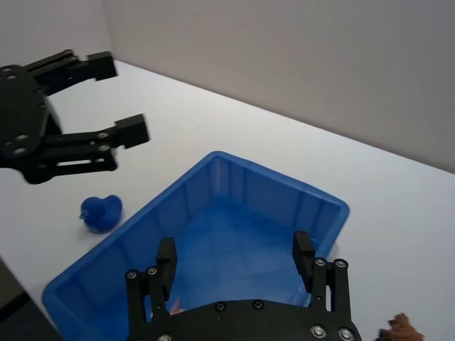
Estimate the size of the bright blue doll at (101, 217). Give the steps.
True size ≈ 4.5 cm
Edge pixels: (99, 198), (103, 233)
Size in pixels = √((103 − 99)² + (233 − 198)²) = 35 px
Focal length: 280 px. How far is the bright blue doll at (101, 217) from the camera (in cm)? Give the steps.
Depth = focal length × true size / size in pixels = 280 × 4.5 / 35 = 36.0 cm
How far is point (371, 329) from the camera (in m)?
0.264
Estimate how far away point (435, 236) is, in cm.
34.7
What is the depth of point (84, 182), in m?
0.432
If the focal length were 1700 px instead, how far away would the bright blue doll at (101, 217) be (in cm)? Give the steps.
Depth = focal length × true size / size in pixels = 1700 × 4.5 / 35 = 218.6 cm
